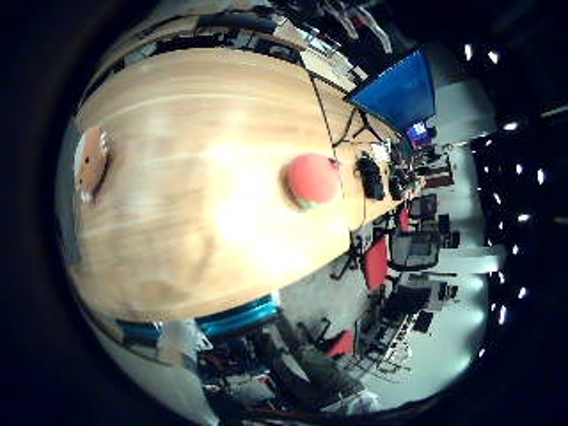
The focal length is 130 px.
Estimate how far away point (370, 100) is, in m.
0.426
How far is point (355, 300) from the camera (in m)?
1.513
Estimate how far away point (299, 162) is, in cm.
26.5
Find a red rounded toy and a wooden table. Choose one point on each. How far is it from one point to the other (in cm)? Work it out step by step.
Red rounded toy: at (313, 178), depth ≈ 25.9 cm
Wooden table: at (196, 196), depth ≈ 21.1 cm
Difference in the image plane ≈ 22.4 cm
Depth difference = 25.9 − 21.1 = 4.8 cm
Distance = √(difference in the image plane² + depth difference²) = √(22.4² + 4.8²) = 22.9 cm
